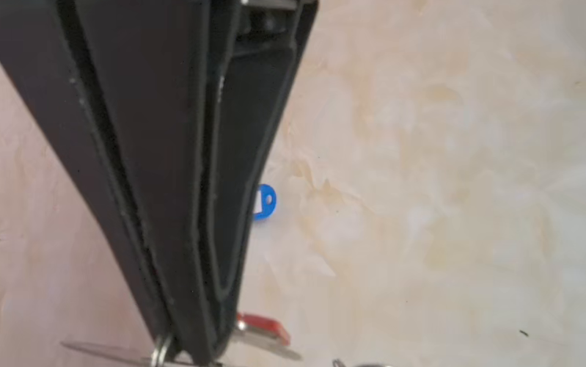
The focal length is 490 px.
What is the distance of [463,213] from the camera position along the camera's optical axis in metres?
0.336

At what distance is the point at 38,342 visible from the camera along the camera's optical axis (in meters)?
0.379

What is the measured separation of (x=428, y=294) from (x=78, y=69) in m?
0.284

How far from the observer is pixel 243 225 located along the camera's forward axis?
114 mm

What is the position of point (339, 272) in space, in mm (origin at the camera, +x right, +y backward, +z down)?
(25, -342, 51)

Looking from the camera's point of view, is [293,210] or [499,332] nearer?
[499,332]

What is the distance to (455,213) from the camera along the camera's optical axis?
13.28 inches

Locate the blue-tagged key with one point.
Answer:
[265, 202]

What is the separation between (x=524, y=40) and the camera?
361mm

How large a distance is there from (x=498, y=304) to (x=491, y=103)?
115mm

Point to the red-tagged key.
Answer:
[262,326]

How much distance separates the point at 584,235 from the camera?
12.54 inches

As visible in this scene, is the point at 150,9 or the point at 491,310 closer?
the point at 150,9

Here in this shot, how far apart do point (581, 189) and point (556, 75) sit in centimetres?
6.8

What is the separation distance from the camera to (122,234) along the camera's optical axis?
0.091 m

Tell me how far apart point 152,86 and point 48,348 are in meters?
0.377

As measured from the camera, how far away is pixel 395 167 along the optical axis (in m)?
0.354

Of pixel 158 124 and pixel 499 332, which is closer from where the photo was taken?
pixel 158 124

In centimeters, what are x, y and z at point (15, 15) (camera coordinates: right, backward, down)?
(-4.5, -7.0, -2.5)
